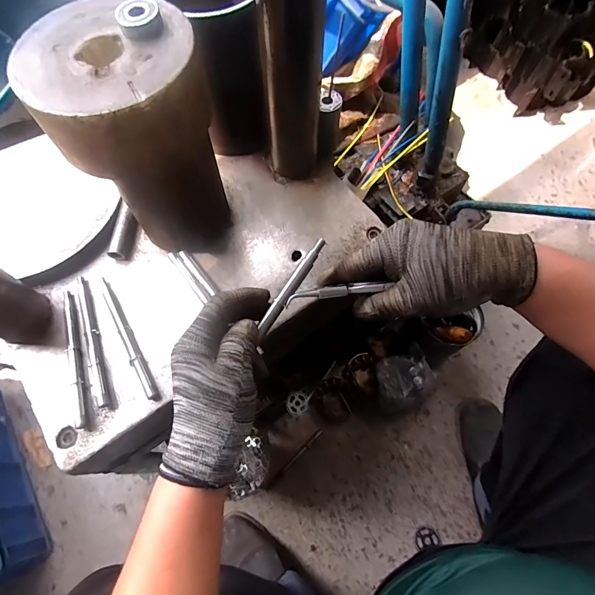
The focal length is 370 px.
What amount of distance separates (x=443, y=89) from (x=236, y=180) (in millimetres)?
282

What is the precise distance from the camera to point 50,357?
1.371 ft

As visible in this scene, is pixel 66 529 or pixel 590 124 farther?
pixel 590 124

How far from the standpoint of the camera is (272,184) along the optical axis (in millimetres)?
513

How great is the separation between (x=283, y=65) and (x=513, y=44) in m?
1.074

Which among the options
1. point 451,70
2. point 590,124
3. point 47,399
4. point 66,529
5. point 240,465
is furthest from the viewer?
point 590,124

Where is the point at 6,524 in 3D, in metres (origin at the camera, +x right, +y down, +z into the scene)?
(-0.517, 0.402, 0.638)

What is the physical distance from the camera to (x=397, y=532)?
0.727 meters

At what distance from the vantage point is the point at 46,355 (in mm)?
419

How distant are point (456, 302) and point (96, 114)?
1.002ft

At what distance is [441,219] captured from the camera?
61.9cm

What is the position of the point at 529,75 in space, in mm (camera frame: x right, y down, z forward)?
(665, -640, 1113)

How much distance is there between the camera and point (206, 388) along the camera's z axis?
27.3 cm

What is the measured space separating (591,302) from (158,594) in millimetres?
371

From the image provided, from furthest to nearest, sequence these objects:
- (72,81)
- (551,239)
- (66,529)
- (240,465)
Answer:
1. (551,239)
2. (66,529)
3. (240,465)
4. (72,81)

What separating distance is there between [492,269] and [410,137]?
1.181ft

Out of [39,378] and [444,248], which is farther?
[39,378]

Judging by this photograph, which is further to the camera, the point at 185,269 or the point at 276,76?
the point at 185,269

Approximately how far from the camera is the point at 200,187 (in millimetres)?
378

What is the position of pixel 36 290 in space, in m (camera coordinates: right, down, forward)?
(-0.318, -0.009, 0.442)

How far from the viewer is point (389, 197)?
60.3 cm

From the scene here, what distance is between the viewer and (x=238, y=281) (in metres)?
0.454
